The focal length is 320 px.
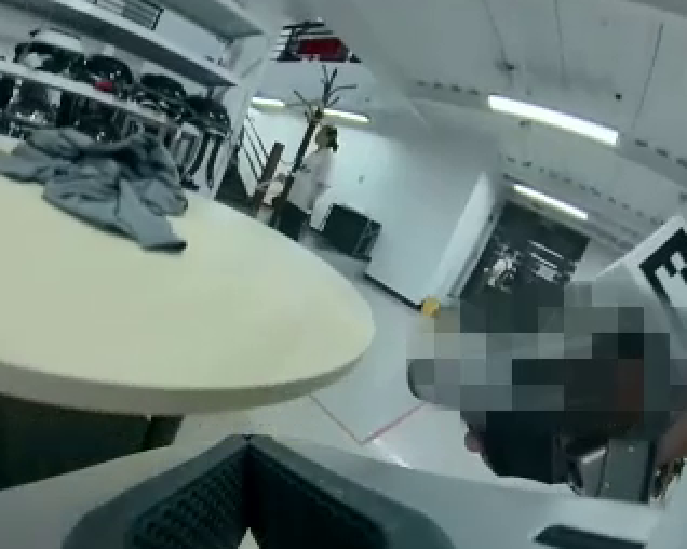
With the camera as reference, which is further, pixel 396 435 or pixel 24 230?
pixel 396 435

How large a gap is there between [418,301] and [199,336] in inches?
202.75

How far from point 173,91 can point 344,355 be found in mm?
1999

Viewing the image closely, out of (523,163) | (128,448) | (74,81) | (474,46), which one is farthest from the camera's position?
(523,163)

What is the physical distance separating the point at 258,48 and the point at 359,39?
1630 mm

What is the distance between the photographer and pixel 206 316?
26.2cm

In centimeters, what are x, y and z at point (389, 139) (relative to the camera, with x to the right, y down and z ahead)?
(83.9, -222.1, 541.1)

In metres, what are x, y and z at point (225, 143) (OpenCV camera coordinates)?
(-0.748, -0.895, 2.005)

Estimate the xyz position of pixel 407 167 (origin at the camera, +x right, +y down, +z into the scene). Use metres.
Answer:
(1.062, -1.694, 5.308)

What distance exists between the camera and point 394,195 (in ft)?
17.775

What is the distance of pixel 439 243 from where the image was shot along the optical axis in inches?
200.54

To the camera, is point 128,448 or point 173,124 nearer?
point 128,448

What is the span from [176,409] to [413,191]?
5.430 meters

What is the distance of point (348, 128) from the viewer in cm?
571.8

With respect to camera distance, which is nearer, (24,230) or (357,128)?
(24,230)

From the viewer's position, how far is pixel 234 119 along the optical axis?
2.194 metres

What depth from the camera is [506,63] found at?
2.858 m

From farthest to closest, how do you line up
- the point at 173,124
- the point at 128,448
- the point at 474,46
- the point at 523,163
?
the point at 523,163
the point at 474,46
the point at 173,124
the point at 128,448

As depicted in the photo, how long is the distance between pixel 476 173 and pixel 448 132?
0.765m

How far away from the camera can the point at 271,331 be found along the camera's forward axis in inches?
11.78

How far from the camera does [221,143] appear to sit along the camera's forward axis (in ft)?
6.372

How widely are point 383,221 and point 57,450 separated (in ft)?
17.350

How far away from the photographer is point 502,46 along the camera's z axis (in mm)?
2627
